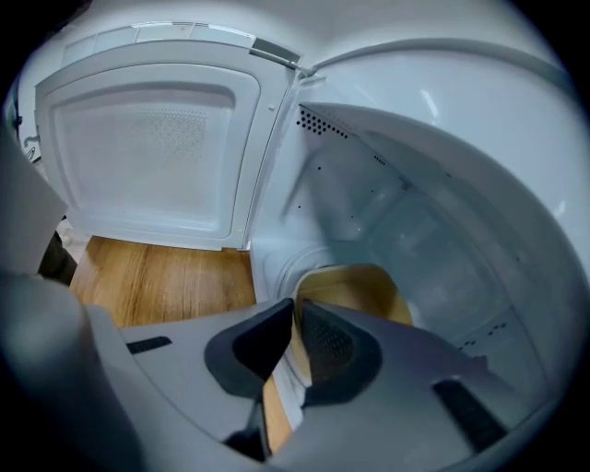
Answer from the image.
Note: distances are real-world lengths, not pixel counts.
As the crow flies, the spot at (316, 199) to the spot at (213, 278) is 7 inches.
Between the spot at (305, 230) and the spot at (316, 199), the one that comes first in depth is the spot at (316, 199).
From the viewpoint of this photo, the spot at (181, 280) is 6 inches away.
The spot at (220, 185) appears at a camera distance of 5 inches.
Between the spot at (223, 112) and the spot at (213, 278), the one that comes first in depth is the spot at (223, 112).
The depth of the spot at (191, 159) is 4 inches.
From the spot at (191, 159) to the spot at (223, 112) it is 2 inches.
